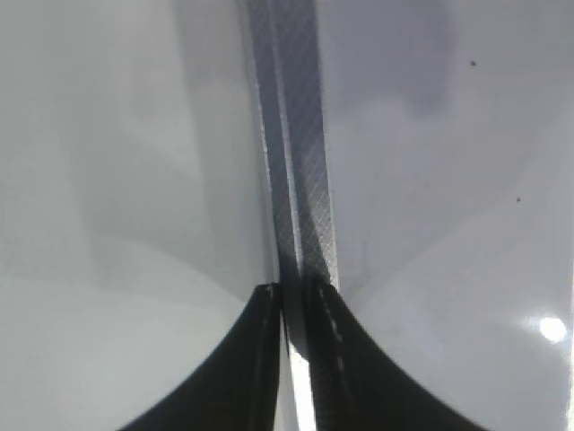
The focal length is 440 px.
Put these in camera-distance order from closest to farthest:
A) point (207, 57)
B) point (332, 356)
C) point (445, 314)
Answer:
point (332, 356), point (207, 57), point (445, 314)

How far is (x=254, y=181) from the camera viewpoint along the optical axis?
0.371 feet

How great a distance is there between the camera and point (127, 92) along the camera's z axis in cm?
10.2

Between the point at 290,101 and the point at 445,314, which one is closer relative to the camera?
the point at 290,101

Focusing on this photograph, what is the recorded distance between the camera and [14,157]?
0.333ft

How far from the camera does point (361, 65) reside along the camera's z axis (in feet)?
0.35

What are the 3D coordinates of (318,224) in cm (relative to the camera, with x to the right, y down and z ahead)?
(0.8, 0.6, 11.7)

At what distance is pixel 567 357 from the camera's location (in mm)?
146

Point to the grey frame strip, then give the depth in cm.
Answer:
(300,135), 11.0 cm

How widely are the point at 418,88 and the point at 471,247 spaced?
4.9cm

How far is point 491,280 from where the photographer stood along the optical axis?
132mm

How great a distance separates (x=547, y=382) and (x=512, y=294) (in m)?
0.04

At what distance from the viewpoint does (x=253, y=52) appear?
0.340 feet

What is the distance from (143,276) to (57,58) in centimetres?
5.5

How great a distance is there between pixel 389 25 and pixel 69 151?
0.264 ft

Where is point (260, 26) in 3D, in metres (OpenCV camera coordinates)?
(-0.006, -0.040, 0.101)

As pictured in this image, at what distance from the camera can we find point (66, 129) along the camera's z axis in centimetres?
10.2

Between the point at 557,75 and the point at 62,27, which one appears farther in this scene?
the point at 557,75
